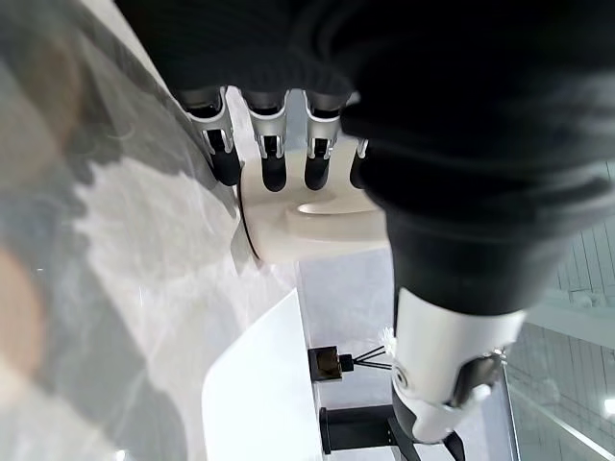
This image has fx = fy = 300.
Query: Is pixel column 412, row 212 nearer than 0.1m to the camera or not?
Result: Yes
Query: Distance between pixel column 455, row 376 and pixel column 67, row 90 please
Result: About 119mm.
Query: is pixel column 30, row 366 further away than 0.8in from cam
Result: Yes
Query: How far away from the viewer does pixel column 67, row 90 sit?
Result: That's 63mm.
